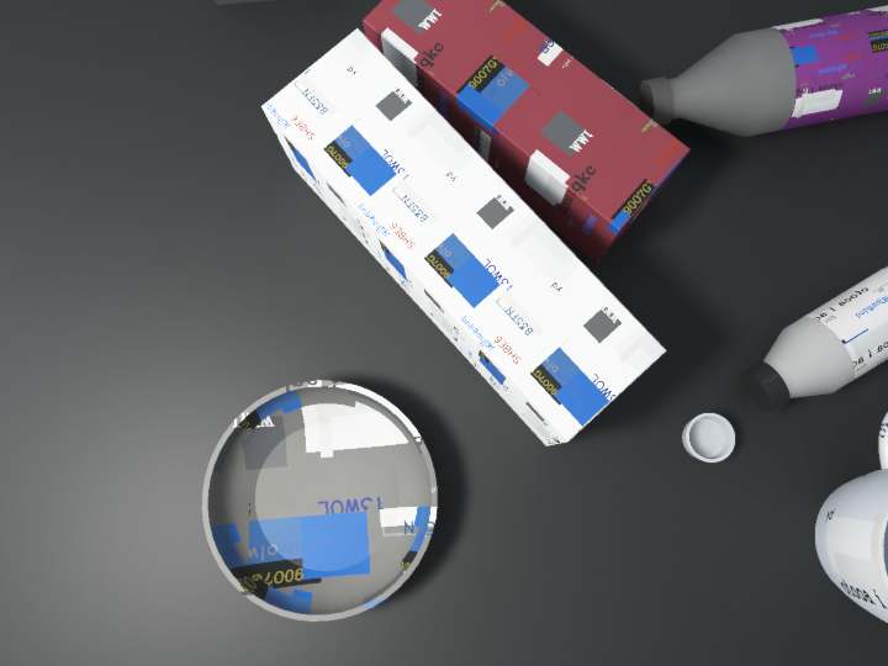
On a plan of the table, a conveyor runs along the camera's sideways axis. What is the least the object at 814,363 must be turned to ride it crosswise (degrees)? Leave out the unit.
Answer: 62
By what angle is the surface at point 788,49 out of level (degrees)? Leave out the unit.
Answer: 6
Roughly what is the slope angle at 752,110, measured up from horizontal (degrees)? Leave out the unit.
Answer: 59
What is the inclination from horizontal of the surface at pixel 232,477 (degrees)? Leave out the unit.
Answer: 48
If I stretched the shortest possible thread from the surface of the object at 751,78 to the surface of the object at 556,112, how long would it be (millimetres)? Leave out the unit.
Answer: 19
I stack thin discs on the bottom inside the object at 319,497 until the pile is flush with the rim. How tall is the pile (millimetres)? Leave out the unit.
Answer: 30
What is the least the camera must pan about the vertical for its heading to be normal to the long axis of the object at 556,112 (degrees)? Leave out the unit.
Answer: 41
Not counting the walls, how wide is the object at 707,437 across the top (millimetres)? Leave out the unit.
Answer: 27
